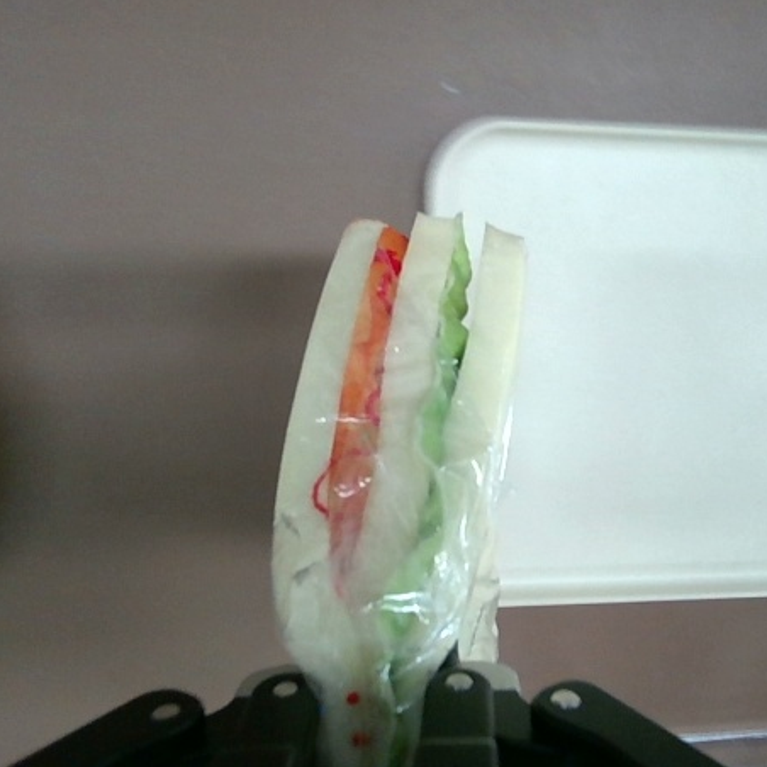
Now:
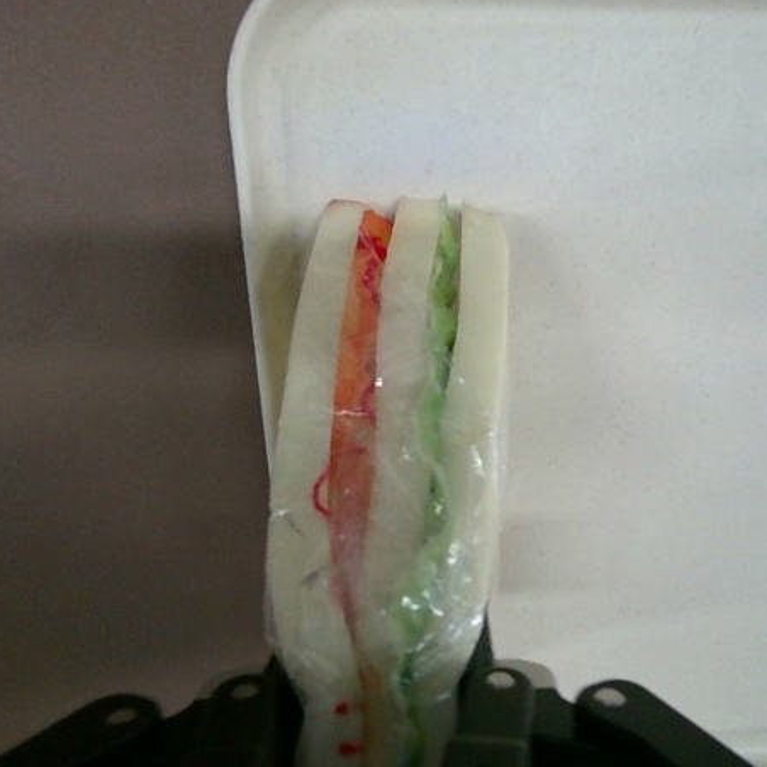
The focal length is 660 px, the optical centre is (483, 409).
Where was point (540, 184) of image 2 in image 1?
[581, 236]
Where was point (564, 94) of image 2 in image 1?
[596, 190]
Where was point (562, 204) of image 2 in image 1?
[593, 247]
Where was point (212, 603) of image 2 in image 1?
hidden
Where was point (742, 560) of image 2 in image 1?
[688, 454]
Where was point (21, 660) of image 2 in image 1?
[257, 511]
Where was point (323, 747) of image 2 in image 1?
moved
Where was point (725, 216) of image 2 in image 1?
[679, 255]
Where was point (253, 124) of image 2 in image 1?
[435, 202]
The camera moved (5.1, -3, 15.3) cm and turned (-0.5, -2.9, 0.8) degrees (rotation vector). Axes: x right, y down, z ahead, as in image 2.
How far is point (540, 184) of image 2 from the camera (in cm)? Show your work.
In image 1: (581, 236)
Lens distortion: small
Without the rotation = (581, 236) rotated by (0.5, 2.9, -0.8) degrees = (613, 227)
Parallax in x = 613 - 540 = 73 px
Pixels from centre = 613 - 483 = 130 px
Depth = (focal length · move right - pixels from centre · move ahead) / parallax = (660 · 5.1 - 130 · 15.3) / 73 = (3366 - 1989) / 73 = 1377 / 73 = 18.9 cm
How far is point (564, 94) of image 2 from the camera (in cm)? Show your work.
In image 1: (596, 190)
Lens distortion: small
Without the rotation = (596, 190) rotated by (0.5, 2.9, -0.8) degrees = (628, 180)
Parallax in y = 180 - 94 = 86 px
Pixels from centre = 180 - 409 = -229 px
Depth = (focal length · move down - pixels from centre · move ahead) / parallax = (660 · (-3) - (-229) · 15.3) / 86 = (-1980 - (-3503.7)) / 86 = 1523.7 / 86 = 17.7 cm
